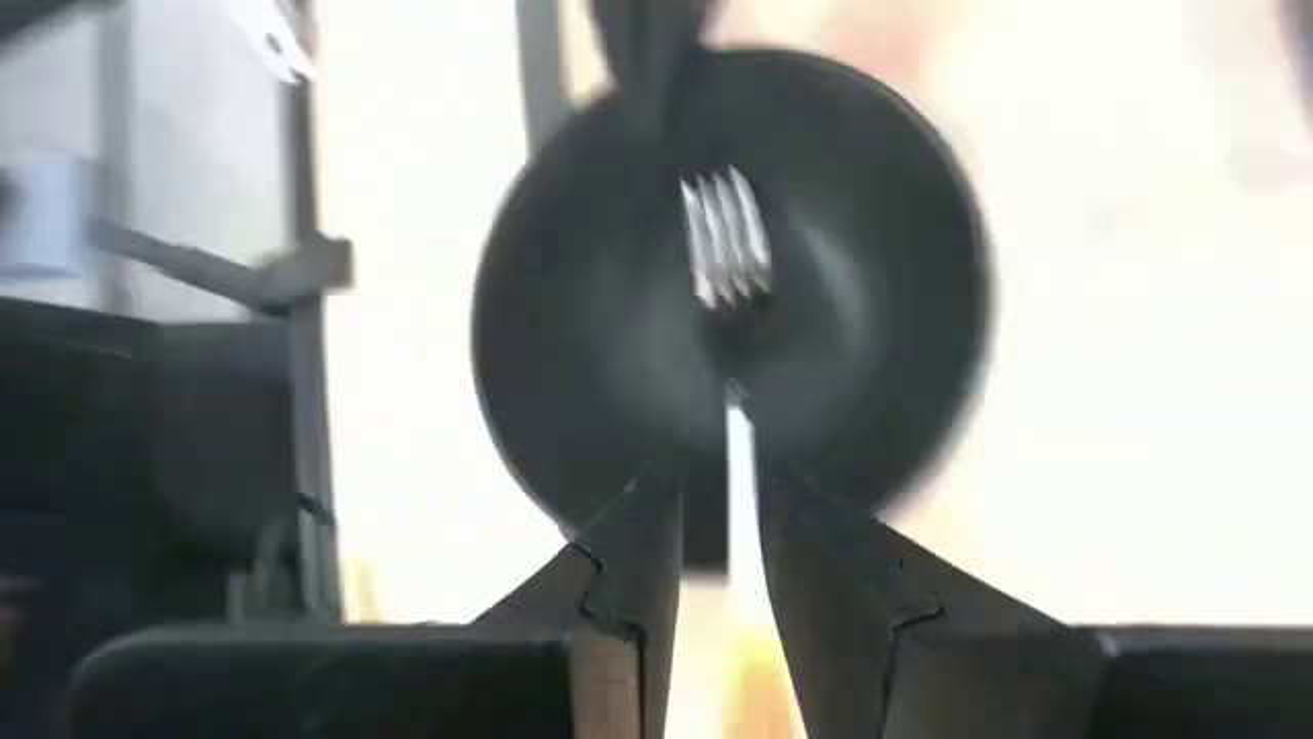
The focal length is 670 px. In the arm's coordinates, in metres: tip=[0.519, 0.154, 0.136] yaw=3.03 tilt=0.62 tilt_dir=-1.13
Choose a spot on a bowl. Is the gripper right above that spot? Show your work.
Bowl: pixel (614, 391)
Spot straight below the gripper: (824, 481)
Error right in the image ≈ -0.069 m
Error up in the image ≈ 0.032 m
Image right, in the arm's axes = (cos(yaw), sin(yaw)) = (cos(3.03), sin(3.03)) = (-0.994, 0.111)
Image up, in the arm's axes = (-sin(yaw), cos(yaw)) = (-0.111, -0.994)
Move = error right × image right + error up × image up = -0.069 × (-0.994, 0.111) + 0.032 × (-0.111, -0.994) = (0.065, -0.039) m
Target = tip + move = (0.519, 0.154) + (0.065, -0.039) = (0.584, 0.115) m
Distance to move = √(0.065² + (-0.039)²) = 0.076 m
Lined up (within 0.02 m)? 0.076 ≥ 0.02, so no
